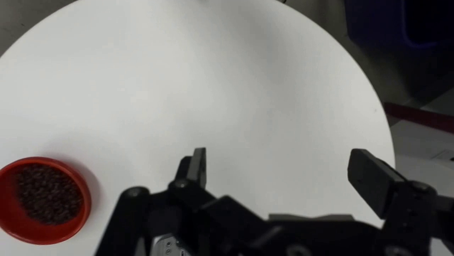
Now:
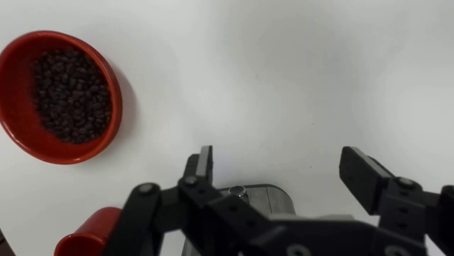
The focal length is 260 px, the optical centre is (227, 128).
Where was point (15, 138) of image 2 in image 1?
[10, 233]
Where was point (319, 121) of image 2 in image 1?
[232, 181]
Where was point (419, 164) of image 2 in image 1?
[298, 198]
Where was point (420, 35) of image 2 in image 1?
[284, 123]
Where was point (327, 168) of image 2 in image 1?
hidden
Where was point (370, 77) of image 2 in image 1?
[259, 151]
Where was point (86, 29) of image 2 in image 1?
[54, 141]
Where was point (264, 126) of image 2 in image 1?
hidden
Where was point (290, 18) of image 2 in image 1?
[202, 120]
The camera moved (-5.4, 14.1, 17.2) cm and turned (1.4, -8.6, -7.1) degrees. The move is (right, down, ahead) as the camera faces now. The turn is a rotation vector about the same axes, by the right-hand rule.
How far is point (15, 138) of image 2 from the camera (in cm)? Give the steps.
Match in image 1: (10, 233)
Lens distortion: small
Without the rotation = (10, 233) rotated by (-1.4, 8.6, 7.1) degrees = (58, 206)
Shift in y = 206 - 138 = 68 px
Pixels from centre = 206 - 128 = 78 px
Depth = (focal length · move down - pixels from centre · move ahead) / shift = (260 · 14.1 - 78 · 17.2) / 68 = (3666 - 1341.6) / 68 = 2324.4 / 68 = 34.2 cm
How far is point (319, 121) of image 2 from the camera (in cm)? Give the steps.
Match in image 1: (232, 181)
Lens distortion: small
Without the rotation = (232, 181) rotated by (-1.4, 8.6, 7.1) degrees = (264, 191)
Shift in y = 191 - 121 = 70 px
Pixels from centre = 191 - 128 = 63 px
Depth = (focal length · move down - pixels from centre · move ahead) / shift = (260 · 14.1 - 63 · 17.2) / 70 = (3666 - 1083.6) / 70 = 2582.4 / 70 = 36.9 cm
